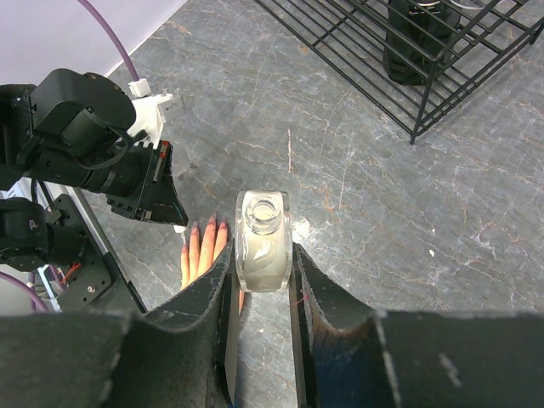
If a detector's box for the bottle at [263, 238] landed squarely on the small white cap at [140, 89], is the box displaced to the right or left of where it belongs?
left
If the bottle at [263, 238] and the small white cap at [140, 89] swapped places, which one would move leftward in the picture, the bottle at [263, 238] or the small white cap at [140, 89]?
the bottle
